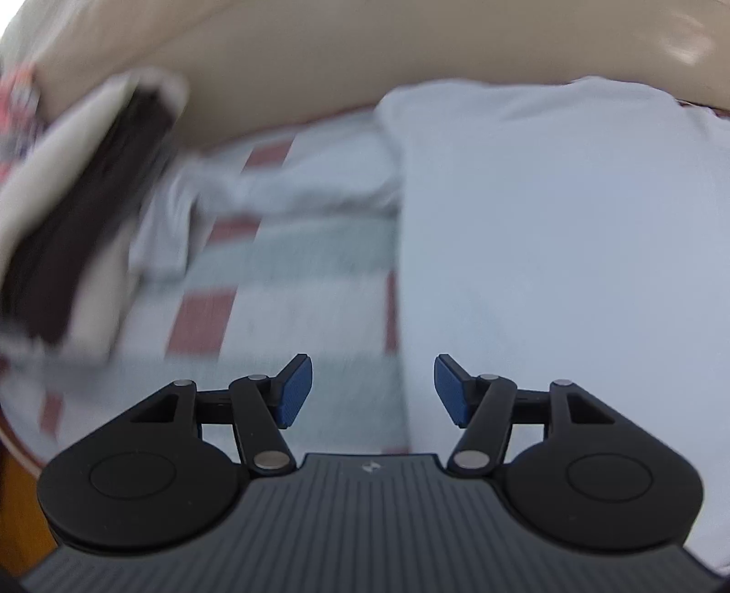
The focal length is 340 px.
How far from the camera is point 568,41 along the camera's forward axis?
0.299 meters

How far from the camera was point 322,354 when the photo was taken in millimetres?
246

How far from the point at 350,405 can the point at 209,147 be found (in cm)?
49.8

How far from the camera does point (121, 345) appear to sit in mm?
300

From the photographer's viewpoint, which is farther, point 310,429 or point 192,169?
point 192,169

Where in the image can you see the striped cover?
[292,292]

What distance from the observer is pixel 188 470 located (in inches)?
2.11

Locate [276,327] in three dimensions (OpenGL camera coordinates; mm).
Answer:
(-77, -21, -270)

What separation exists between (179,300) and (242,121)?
309 millimetres

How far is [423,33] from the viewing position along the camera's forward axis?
0.333 meters

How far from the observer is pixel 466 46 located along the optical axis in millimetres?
341

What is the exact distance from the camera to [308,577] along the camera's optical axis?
0.035 m

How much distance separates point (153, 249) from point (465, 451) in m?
0.403

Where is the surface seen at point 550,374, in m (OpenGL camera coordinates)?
(0.112, -0.046, -0.189)

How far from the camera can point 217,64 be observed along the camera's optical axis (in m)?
0.371

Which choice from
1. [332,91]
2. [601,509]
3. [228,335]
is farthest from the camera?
[332,91]

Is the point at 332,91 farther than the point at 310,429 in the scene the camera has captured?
Yes

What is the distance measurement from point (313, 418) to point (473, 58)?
0.461 metres
